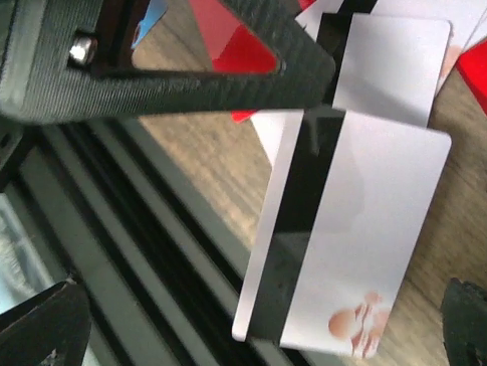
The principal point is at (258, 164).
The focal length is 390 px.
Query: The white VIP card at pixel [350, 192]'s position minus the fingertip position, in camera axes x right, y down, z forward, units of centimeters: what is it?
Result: 2.9, -2.5, 3.4
